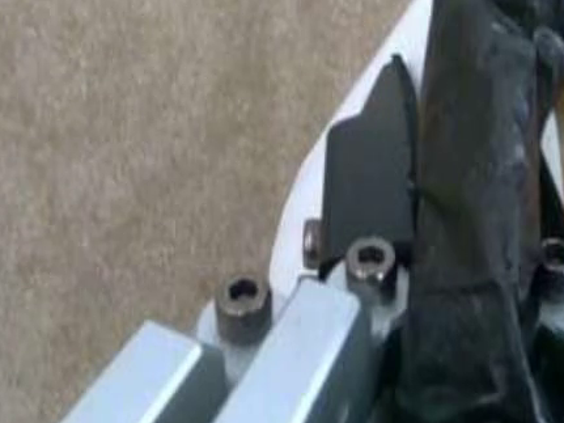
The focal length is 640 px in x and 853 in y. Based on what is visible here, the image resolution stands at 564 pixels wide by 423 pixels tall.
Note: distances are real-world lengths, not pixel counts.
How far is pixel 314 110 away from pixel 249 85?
0.057 metres

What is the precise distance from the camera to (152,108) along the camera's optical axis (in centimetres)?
50.1

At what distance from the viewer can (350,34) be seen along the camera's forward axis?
572 mm

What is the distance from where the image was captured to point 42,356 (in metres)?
0.438

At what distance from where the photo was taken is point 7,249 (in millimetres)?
448

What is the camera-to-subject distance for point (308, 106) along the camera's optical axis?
53.8cm

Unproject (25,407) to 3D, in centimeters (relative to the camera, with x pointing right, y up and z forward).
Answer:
(-15.6, -8.9, 42.8)

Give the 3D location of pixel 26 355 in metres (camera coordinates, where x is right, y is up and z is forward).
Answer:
(-0.159, -0.066, 0.435)

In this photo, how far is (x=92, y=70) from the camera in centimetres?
49.6

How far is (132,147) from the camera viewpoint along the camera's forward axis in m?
0.488

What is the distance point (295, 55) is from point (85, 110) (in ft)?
0.565

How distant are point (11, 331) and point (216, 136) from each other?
0.563 feet

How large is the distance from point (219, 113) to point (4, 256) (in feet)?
0.549

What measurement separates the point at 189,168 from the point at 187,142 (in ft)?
0.054

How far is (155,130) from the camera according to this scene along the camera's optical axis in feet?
1.630

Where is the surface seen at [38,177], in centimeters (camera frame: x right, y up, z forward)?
(-16.6, 1.9, 46.5)

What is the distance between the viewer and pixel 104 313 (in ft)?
1.488
